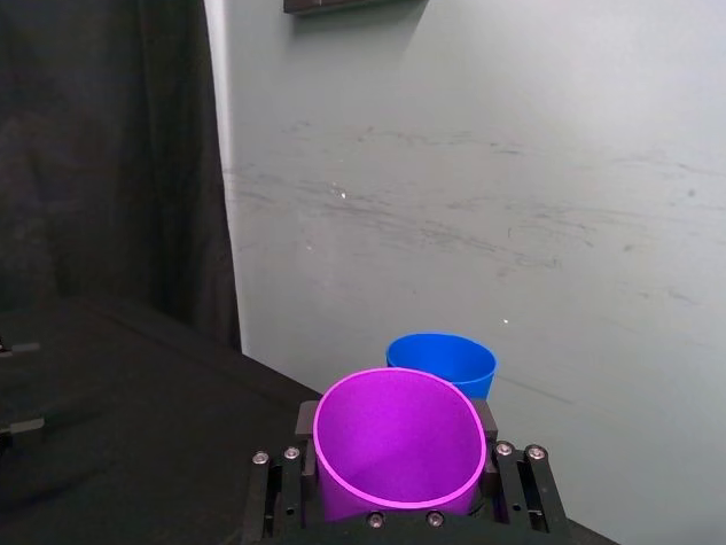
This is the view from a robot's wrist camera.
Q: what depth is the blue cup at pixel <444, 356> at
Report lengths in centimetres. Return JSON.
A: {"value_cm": 29.4}
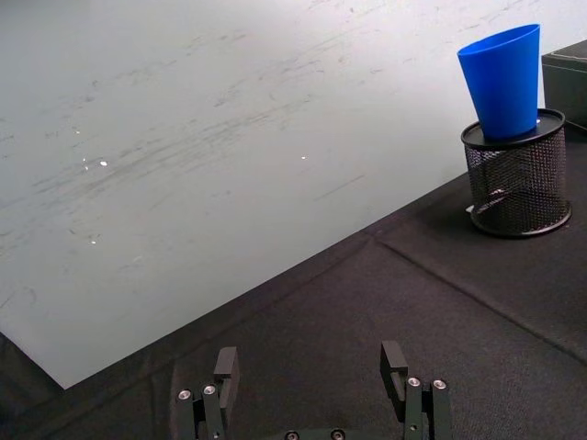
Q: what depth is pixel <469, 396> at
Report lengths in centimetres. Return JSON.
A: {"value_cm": 23.6}
